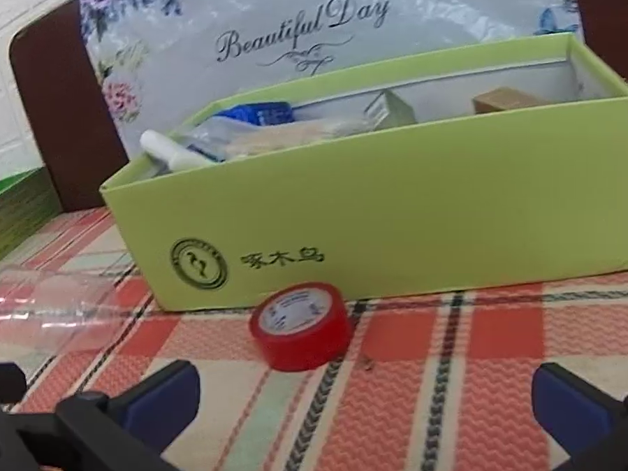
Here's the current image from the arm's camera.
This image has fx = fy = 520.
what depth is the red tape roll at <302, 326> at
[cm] 22.7 centimetres
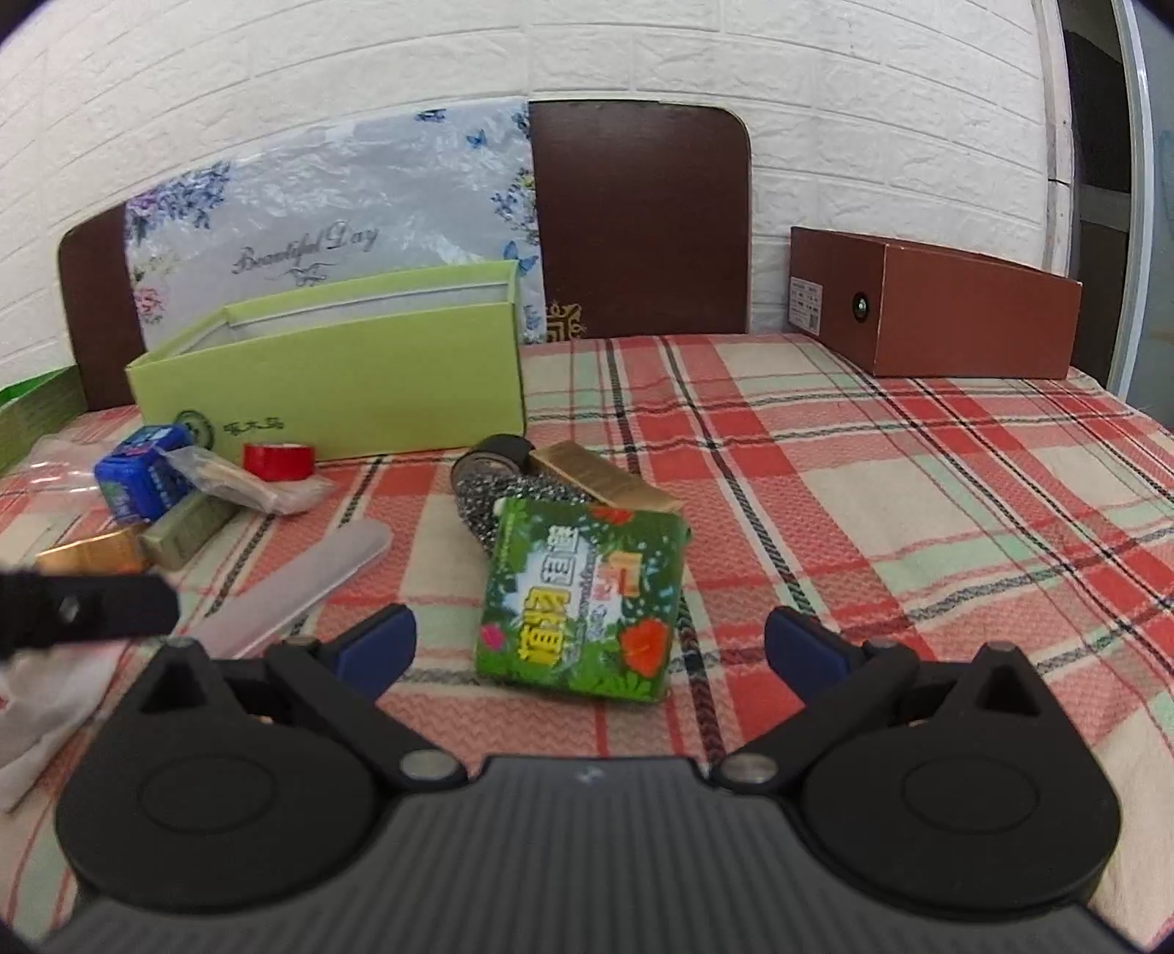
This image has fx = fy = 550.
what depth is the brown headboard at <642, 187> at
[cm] 46.1 centimetres
